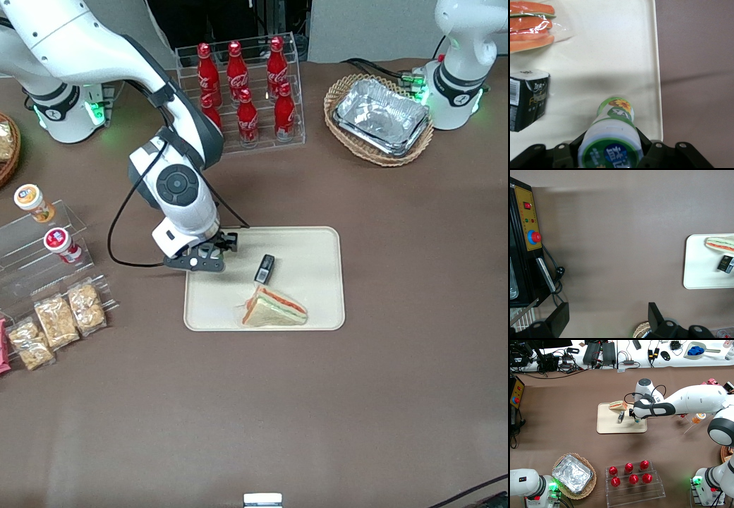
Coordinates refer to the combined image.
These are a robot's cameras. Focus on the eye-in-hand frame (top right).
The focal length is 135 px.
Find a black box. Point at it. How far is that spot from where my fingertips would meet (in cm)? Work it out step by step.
Where the fingertips would meet: at (614, 130), depth ≈ 15.5 cm
Black box: at (527, 100), depth ≈ 16.8 cm
Forward = object depth - fingertip depth = 16.8 - 15.5 = 1.3 cm
Right of the fingertips ≈ -11.1 cm
Down from the fingertips ≈ -3.3 cm
Total distance = sqrt(forward^2 + right^2 + down^2) = sqrt(1.3^2 + (-11.1)^2 + (-3.3)^2) = 11.7 cm
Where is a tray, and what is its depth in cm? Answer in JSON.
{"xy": [615, 52], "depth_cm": 20.0}
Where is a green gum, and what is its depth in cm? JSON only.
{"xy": [613, 134], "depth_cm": 9.8}
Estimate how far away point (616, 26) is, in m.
0.19
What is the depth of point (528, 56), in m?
0.20
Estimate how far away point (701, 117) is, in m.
0.22
